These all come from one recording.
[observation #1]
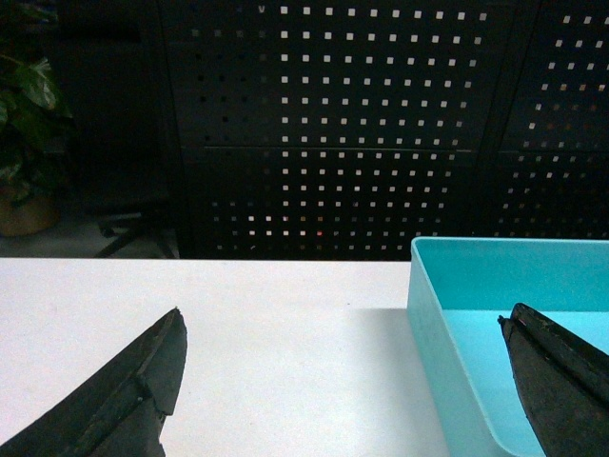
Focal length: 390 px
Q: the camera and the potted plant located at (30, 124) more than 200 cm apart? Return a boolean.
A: false
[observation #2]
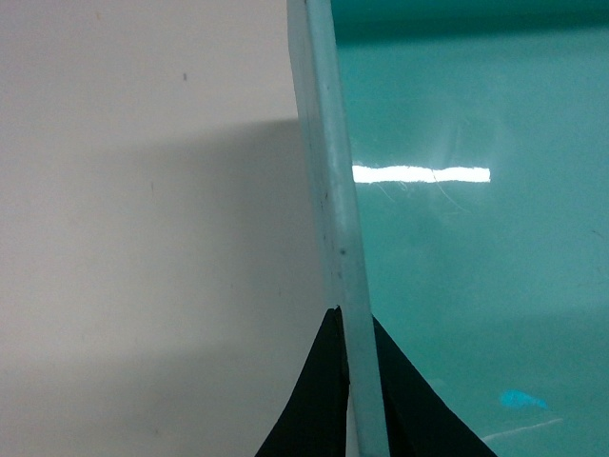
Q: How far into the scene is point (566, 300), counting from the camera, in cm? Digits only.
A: 16.3
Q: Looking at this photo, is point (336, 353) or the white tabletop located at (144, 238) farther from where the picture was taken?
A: white tabletop located at (144, 238)
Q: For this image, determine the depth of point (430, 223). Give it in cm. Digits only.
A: 15.8
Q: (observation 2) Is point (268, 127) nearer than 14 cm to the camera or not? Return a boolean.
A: false
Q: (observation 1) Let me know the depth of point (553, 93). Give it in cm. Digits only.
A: 71.2
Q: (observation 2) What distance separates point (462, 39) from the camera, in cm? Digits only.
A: 16.8
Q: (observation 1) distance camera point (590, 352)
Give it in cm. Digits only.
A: 8.2
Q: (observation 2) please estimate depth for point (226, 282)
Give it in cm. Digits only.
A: 19.8
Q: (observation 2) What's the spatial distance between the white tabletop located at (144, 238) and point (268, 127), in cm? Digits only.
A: 9.1
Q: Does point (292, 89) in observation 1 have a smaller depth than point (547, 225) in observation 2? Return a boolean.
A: false
